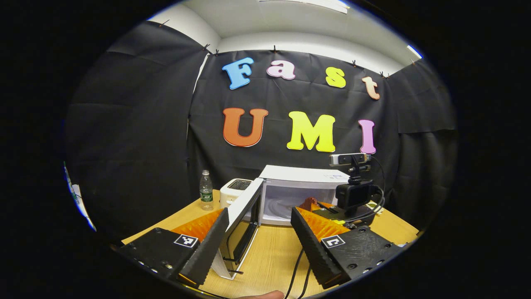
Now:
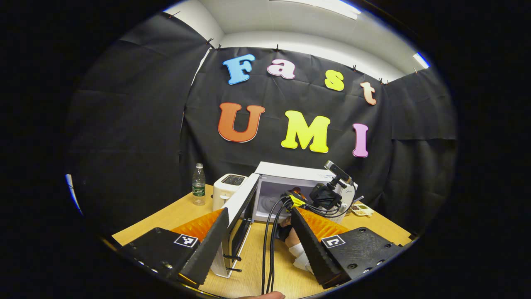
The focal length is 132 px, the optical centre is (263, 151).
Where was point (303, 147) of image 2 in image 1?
[309, 147]
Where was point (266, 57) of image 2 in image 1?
[265, 59]
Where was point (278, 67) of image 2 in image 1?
[277, 69]
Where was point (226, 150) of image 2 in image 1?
[232, 155]
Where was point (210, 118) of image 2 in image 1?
[214, 124]
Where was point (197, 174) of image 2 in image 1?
[203, 180]
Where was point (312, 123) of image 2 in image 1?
[317, 122]
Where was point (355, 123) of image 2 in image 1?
[361, 119]
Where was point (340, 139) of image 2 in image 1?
[347, 137]
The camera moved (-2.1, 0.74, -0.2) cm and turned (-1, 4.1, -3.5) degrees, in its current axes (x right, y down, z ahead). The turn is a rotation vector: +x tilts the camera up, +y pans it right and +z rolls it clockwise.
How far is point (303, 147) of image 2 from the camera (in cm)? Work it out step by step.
Match in image 1: (309, 147)
Lens distortion: small
Corrected for the turn = (309, 147) rotated by (1, -4.1, 3.5) degrees = (299, 147)
Parallax in x = 299 - 303 = -4 px, too small to triangulate
Depth by eye ≈ 83.8 cm
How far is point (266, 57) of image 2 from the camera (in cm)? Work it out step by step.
Match in image 1: (265, 59)
Lens distortion: too large to triangulate
Depth by eye ≈ 82.5 cm
